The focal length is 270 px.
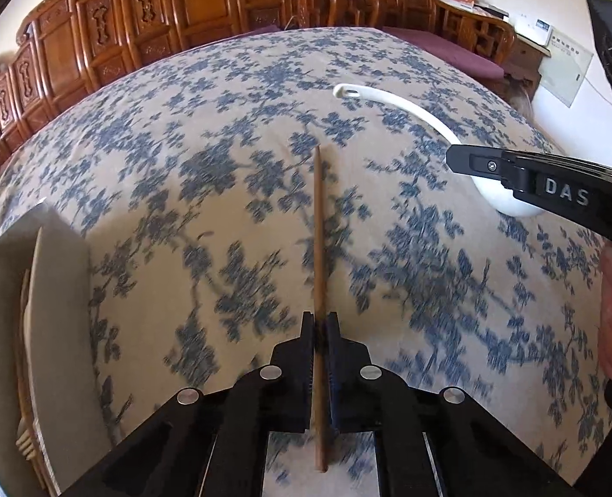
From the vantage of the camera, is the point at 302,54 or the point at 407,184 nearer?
the point at 407,184

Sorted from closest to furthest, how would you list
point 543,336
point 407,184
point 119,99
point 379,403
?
point 379,403 → point 543,336 → point 407,184 → point 119,99

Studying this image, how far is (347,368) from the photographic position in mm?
83

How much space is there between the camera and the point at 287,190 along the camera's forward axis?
0.18 meters

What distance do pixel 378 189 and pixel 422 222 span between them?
0.04m

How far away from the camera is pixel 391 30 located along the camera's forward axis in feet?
2.65

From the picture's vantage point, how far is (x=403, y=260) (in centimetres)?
14.7

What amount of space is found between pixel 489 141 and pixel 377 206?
0.573 feet

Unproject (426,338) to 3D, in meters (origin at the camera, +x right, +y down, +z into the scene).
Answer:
(0.062, 0.047, 0.123)

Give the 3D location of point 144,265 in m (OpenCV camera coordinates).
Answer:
(-0.105, 0.011, 0.151)

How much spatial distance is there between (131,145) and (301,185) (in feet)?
0.67

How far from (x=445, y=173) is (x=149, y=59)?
1237 mm

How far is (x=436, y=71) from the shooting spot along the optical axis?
320 mm

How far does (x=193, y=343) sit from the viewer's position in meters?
0.13

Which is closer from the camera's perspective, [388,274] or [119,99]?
[388,274]

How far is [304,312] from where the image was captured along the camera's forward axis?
123mm

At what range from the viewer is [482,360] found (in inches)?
4.42
